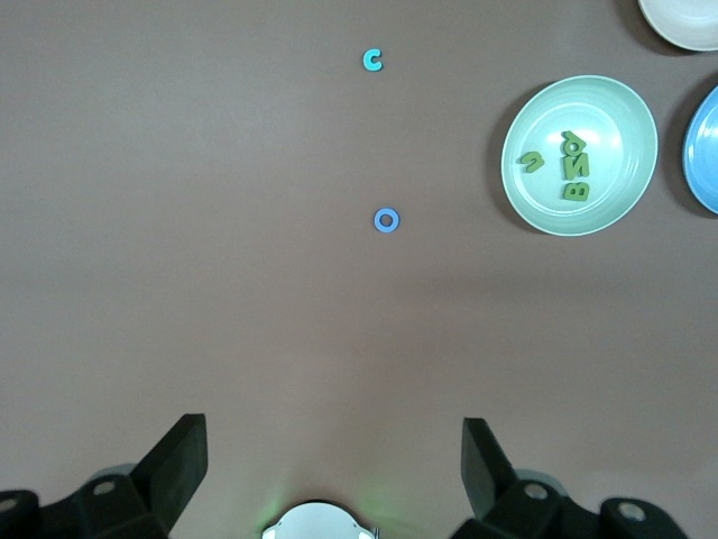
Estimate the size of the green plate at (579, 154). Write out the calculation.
Physical span ≈ 19.8 cm
Edge pixels: (579, 76), (579, 235)
Apparent span = 235 - 76 = 159 px
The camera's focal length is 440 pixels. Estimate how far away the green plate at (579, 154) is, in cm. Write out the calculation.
Distance = focal length * physical span / apparent span = 440 * 19.8 / 159 = 54.8 cm
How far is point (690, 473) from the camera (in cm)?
70.2
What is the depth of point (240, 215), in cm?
59.6
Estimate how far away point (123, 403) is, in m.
0.67
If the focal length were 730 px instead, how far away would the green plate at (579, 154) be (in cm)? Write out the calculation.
Distance = focal length * physical span / apparent span = 730 * 19.8 / 159 = 90.9 cm
